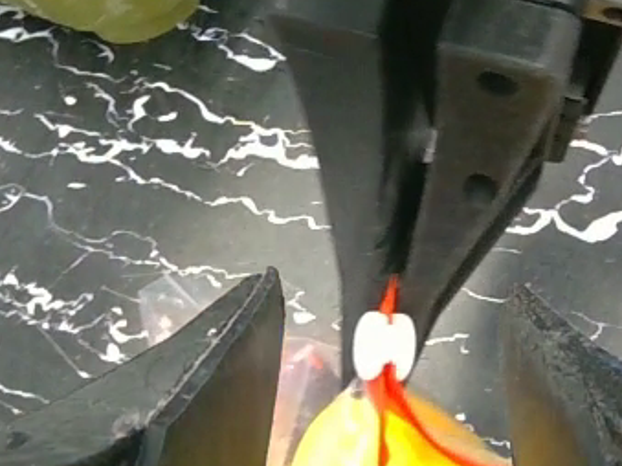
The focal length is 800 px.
- Give me the range from the camera to the spot at 90,292. Report lengths in inches.
- approximately 18.9 in
- Where along the depth axis is the spot at 494,336, counting from the camera? Report lengths in inches.
- approximately 16.8 in
- How far into the scene is the spot at 127,83, counting from the camera? Report lengths in inches.
- approximately 20.4 in
- What's the z-distance of the spot at 600,430 from the camera? Report lengths in inches.
- approximately 3.1 in
- Find the distance between the spot at 55,96 and the camera. Report lengths in inches.
- approximately 20.7 in
